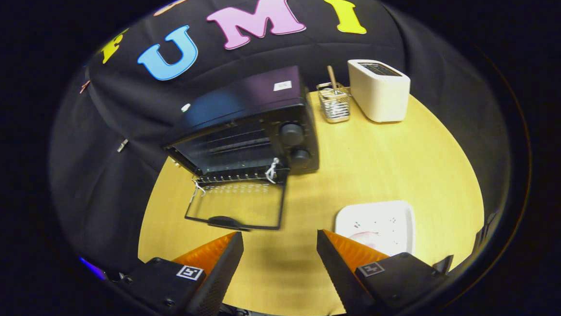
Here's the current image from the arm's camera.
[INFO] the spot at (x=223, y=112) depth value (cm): 26.1
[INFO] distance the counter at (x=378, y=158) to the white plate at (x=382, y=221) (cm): 16.2
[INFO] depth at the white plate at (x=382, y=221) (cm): 21.8
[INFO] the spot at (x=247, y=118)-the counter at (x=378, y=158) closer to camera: spot at (x=247, y=118)
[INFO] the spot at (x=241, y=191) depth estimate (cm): 37.7
